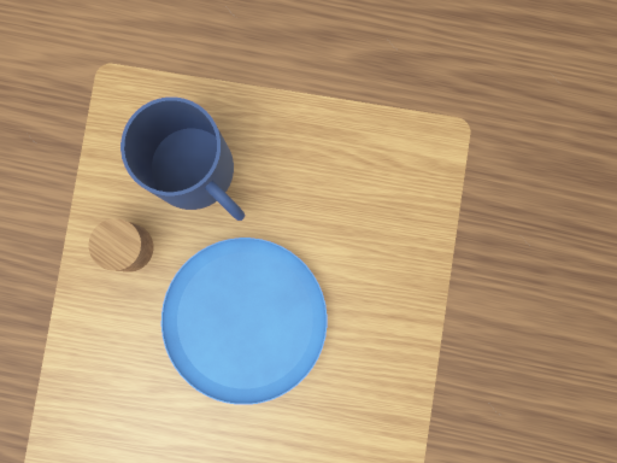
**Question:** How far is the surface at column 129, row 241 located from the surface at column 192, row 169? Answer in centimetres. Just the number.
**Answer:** 9.9

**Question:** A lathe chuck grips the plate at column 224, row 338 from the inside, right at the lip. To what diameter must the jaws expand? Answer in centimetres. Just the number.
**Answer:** 15.2

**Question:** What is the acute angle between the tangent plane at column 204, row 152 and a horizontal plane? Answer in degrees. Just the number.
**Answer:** 0

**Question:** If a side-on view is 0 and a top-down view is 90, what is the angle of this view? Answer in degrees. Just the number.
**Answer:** 86

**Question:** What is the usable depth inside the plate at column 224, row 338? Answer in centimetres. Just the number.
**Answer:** 1.0

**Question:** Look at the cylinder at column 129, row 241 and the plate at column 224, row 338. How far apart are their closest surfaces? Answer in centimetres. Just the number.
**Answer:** 3.0

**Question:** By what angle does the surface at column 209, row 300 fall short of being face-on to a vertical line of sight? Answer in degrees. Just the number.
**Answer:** 0

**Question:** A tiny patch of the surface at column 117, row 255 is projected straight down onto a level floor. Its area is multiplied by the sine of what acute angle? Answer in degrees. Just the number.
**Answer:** 90

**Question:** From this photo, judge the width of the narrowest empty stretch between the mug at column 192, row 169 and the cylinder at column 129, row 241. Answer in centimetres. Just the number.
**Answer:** 3.3

